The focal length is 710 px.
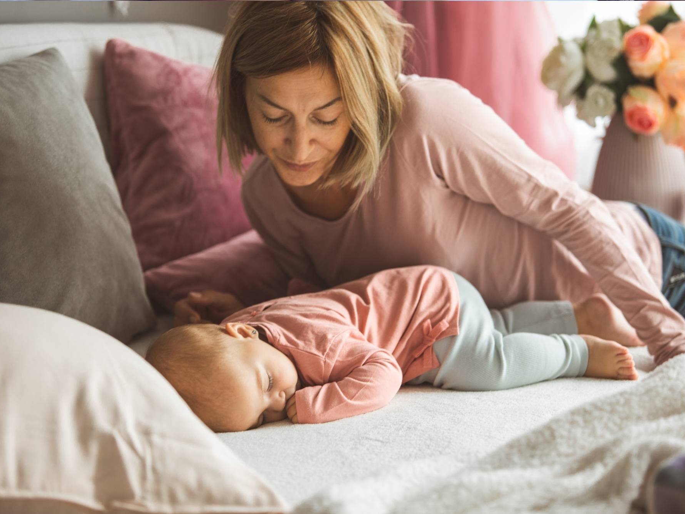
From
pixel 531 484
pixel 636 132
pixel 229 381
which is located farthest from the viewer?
pixel 636 132

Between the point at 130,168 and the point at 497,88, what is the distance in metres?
1.19

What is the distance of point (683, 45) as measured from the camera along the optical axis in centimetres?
190

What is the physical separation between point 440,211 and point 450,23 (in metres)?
1.03

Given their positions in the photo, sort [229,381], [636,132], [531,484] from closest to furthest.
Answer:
1. [531,484]
2. [229,381]
3. [636,132]

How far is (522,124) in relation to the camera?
7.59 feet

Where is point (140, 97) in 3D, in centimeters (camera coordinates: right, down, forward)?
(-49, -39, 174)

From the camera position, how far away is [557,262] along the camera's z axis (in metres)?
1.54

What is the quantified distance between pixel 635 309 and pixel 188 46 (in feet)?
4.67

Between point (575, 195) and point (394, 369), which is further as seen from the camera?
point (575, 195)

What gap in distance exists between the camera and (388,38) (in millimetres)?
1405

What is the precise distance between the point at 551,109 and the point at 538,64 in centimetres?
16

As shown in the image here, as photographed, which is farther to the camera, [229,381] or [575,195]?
[575,195]

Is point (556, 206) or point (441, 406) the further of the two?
point (556, 206)

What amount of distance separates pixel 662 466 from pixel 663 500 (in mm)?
34

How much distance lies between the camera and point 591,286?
152 cm

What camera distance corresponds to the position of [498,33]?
2.26 meters

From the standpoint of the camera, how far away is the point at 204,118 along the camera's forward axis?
184 centimetres

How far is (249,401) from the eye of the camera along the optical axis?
110 cm

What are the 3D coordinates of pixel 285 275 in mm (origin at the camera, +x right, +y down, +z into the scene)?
(-140, 46, 1763)

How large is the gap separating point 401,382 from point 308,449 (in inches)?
10.5

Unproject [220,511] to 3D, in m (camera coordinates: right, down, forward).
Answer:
(-0.13, 0.27, 0.75)

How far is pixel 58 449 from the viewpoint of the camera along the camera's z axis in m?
0.75
